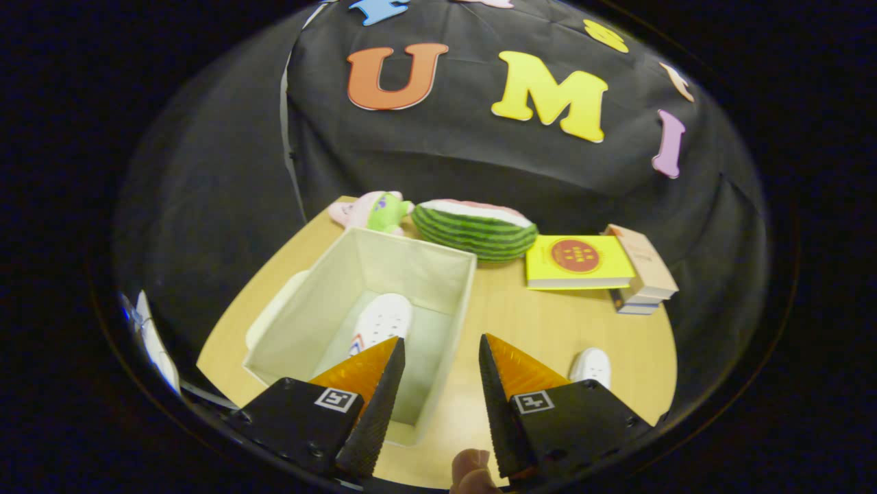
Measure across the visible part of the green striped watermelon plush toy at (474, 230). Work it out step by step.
True size: about 28.1 cm
Endpoints: (412, 220), (534, 241)
Size in the image = sqrt((534 - 412)^2 + (241 - 220)^2) = 124 px
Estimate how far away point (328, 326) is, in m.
0.28
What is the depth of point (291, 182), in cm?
71.8
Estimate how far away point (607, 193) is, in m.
0.58
